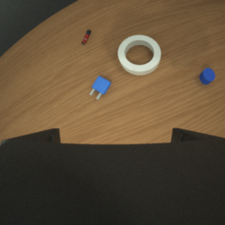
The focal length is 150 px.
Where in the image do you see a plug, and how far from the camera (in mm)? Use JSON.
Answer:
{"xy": [100, 86], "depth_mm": 361}

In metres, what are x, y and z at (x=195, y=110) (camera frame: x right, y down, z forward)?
(0.204, -0.005, 0.321)

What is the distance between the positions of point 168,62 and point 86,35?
25.3cm

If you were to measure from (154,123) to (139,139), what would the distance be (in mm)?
53

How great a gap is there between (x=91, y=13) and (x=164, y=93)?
36.6cm

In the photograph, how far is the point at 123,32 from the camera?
38.8 cm

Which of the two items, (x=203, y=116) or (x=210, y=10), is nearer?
(x=203, y=116)

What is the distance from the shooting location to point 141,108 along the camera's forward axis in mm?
350

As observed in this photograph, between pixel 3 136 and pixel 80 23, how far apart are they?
50.4 centimetres

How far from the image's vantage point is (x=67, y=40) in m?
0.428

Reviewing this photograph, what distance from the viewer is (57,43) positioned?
0.436 meters

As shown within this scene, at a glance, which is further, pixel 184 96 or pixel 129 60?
pixel 129 60

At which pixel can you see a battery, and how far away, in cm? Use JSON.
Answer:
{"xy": [86, 37], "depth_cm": 39.8}

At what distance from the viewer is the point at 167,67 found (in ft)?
1.144

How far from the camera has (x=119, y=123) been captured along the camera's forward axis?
35.7 cm

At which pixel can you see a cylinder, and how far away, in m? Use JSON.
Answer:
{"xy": [207, 76], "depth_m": 0.295}

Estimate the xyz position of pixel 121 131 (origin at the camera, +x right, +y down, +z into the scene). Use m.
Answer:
(0.022, 0.046, 0.354)

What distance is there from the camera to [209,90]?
0.317 meters

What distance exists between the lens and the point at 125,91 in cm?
36.4
